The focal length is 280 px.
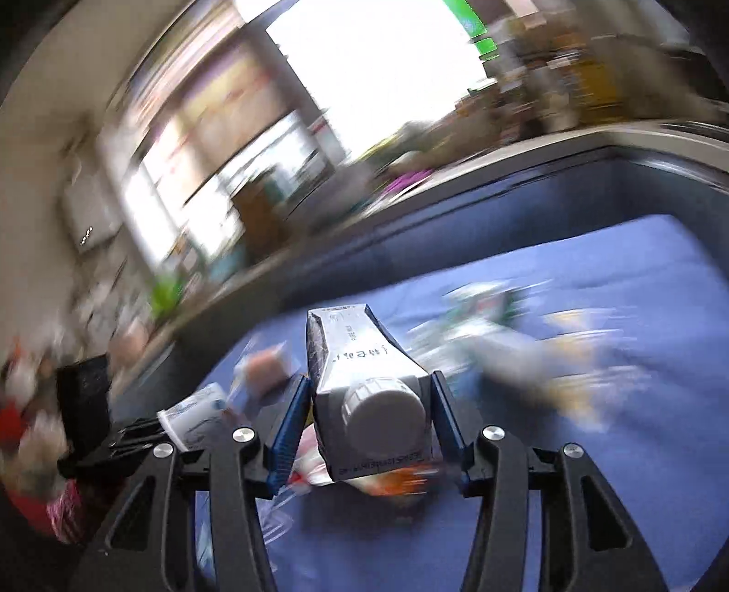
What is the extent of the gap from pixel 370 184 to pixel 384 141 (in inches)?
13.92

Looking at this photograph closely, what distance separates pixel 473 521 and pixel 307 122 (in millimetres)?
1453

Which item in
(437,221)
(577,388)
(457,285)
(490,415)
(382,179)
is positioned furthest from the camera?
(382,179)

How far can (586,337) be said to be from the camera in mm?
200

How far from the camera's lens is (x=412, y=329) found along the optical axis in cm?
39.3

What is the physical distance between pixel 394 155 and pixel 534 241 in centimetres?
68.5

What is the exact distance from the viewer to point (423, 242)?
72.8 cm

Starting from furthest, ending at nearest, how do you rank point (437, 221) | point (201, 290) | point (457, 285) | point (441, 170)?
point (201, 290)
point (441, 170)
point (437, 221)
point (457, 285)

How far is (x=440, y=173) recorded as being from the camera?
799 millimetres

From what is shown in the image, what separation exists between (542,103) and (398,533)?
1181 millimetres

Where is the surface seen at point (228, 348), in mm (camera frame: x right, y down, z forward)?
(-593, 223, 1105)

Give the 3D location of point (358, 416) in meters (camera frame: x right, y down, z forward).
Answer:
(-0.002, 0.039, 0.084)

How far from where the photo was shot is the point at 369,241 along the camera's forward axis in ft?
2.50

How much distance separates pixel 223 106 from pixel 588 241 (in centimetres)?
170.8

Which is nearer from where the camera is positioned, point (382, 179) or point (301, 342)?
point (301, 342)

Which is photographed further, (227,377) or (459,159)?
(459,159)

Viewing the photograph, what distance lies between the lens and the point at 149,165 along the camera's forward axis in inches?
55.25

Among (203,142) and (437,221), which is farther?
(203,142)

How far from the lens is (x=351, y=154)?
119.3cm

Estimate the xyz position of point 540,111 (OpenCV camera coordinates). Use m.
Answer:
(0.624, -0.674, 0.698)

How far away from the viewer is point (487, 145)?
0.93 meters

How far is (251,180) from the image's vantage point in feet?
3.90

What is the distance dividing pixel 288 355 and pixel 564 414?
0.48 m
